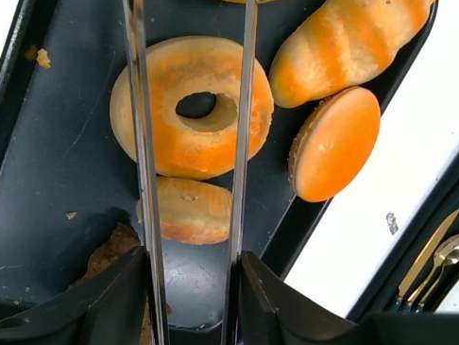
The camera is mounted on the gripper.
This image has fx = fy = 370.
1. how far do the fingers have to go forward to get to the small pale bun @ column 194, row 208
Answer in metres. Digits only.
0.051
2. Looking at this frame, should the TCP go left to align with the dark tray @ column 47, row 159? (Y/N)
Y
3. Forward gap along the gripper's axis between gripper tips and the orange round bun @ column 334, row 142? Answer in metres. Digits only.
0.111
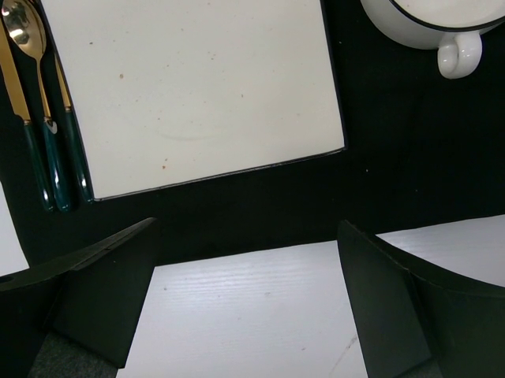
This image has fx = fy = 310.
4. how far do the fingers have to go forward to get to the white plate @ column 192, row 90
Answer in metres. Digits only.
0.135
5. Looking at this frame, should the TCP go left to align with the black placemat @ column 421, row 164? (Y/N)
N
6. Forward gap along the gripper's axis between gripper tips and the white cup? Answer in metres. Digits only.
0.105
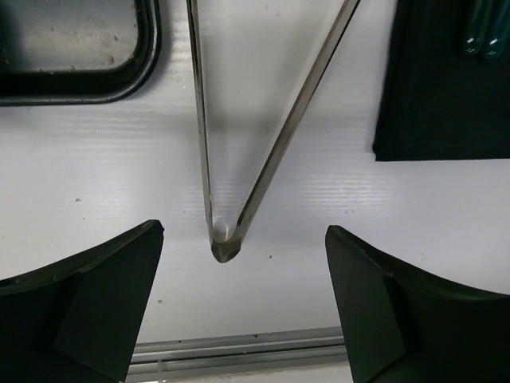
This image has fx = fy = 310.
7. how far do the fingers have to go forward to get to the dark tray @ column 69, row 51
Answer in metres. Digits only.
0.092
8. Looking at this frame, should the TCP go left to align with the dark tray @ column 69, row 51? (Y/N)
Y
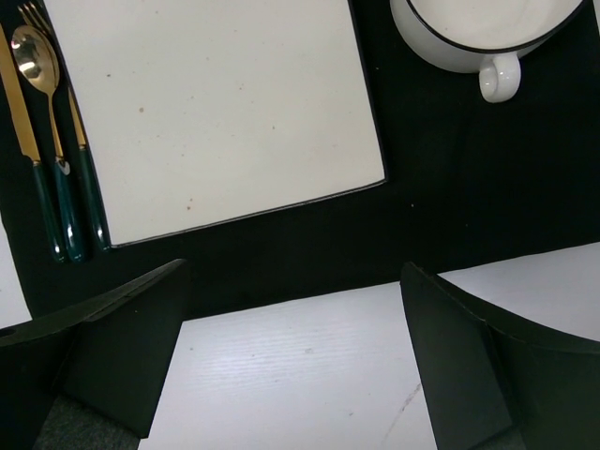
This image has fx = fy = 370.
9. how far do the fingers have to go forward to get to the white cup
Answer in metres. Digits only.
0.161
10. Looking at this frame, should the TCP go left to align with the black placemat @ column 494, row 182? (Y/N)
N
